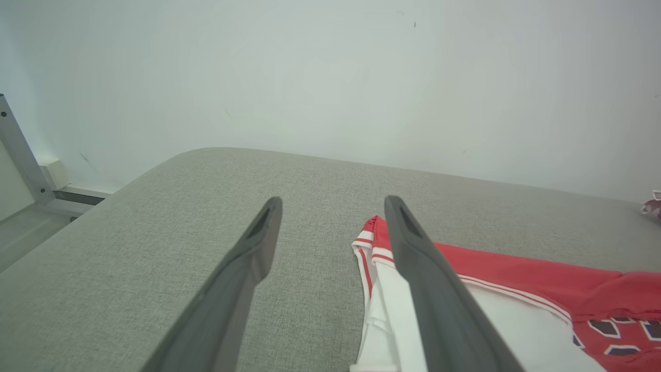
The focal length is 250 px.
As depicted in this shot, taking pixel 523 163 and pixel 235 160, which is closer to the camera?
pixel 235 160

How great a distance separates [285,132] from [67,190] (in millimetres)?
716

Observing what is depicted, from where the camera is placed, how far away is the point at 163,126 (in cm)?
64.3

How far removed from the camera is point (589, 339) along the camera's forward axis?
0.650 feet

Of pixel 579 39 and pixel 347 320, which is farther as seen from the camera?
pixel 579 39

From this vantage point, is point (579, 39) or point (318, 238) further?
point (579, 39)

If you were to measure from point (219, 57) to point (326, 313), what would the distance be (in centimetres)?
59.3

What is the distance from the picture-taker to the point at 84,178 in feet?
2.450

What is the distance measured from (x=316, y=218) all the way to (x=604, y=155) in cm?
75.3

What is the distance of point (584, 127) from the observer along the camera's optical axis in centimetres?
55.6

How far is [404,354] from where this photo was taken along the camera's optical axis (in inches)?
7.07

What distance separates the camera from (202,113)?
0.618 metres

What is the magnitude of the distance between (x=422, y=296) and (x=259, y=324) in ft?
0.538

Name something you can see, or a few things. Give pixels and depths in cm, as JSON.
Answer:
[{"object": "garment", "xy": [516, 279], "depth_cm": 22.8}]

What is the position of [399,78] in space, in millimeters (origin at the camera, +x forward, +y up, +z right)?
(546, 262, 149)

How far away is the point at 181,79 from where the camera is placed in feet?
1.911

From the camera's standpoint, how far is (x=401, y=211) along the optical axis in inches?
3.77

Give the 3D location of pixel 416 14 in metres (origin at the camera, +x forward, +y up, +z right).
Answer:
(0.484, 0.363, 0.167)
